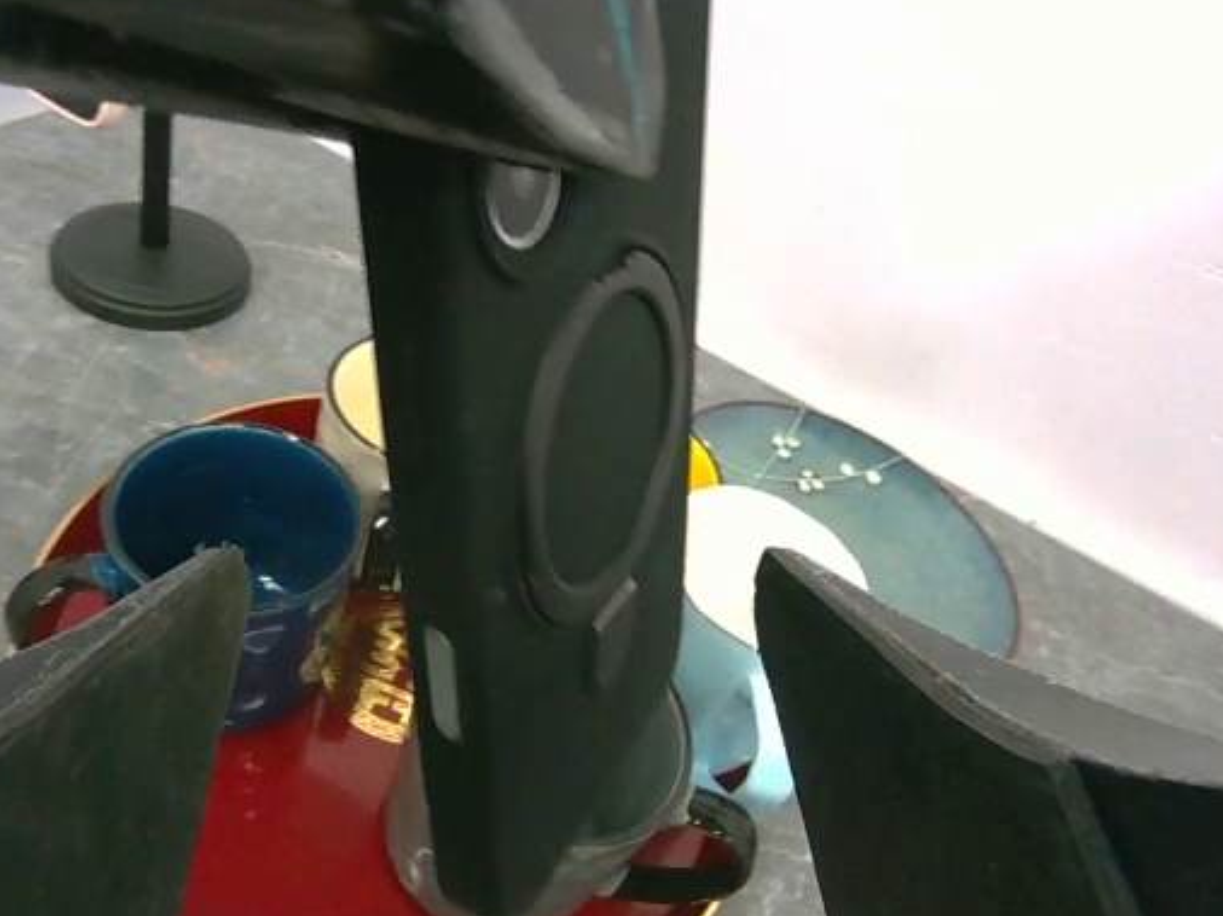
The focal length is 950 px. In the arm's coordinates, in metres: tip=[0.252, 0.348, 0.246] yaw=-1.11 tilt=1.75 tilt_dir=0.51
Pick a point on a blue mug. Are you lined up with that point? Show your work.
Blue mug: at (250, 487)
Where the gripper would land, going straight down: (498, 571)
Gap right in the image ≈ -0.057 m
Gap up in the image ≈ 0.176 m
Image right, in the arm's axes = (cos(yaw), sin(yaw)) = (cos(-1.11), sin(-1.11)) = (0.445, -0.896)
Image up, in the arm's axes = (-sin(yaw), cos(yaw)) = (0.896, 0.445)
Move = gap right · image right + gap up · image up = -0.057 · (0.445, -0.896) + 0.176 · (0.896, 0.445) = (0.132, 0.129) m
New position = tip + move = (0.252, 0.348) + (0.132, 0.129) = (0.384, 0.477) m
Distance to move = √(0.132² + 0.129²) = 0.185 m
Lined up (within 0.02 m)? 0.185 ≥ 0.02, so no
